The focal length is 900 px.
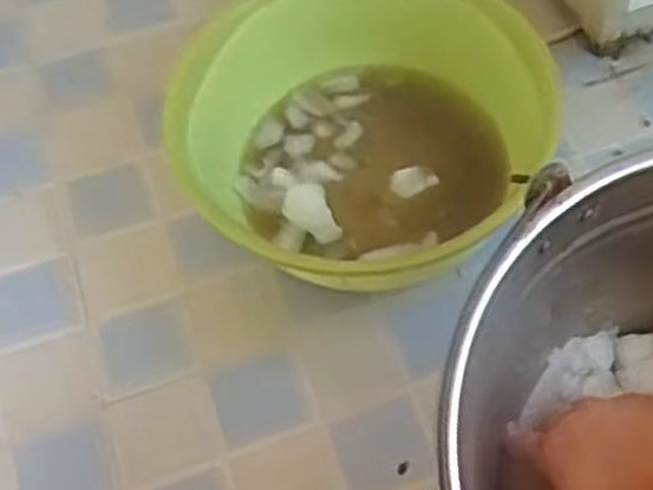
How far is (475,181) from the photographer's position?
75.7cm

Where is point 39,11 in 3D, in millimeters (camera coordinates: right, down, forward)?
(-278, -233, 947)

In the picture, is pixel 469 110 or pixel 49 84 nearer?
pixel 469 110

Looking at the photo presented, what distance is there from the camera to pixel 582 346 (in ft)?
1.803

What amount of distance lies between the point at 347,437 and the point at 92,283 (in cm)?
25.3

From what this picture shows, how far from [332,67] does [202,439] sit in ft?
1.149

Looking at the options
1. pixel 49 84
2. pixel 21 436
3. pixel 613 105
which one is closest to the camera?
pixel 21 436

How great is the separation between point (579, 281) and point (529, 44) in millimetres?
276

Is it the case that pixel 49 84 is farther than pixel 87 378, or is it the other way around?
pixel 49 84

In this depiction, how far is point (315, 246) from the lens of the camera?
0.744 meters

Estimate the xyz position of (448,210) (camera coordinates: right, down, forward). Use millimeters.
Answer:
(102, -29, 744)

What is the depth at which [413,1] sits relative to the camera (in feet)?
2.525

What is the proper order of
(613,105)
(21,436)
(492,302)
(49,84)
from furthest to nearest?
(49,84) > (613,105) > (21,436) > (492,302)

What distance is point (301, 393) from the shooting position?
2.354ft

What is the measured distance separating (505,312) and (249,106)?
16.85 inches

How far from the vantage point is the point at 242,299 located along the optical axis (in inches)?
30.65

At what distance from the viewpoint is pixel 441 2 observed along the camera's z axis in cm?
75.9

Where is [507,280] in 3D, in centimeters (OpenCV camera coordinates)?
(8.9, 1.8, 43.7)

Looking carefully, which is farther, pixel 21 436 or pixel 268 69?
pixel 268 69

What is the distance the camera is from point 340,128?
2.651 feet

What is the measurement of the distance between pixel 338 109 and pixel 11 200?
0.288 meters

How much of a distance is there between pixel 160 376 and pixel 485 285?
38.3 cm

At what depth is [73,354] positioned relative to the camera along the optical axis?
0.753 meters
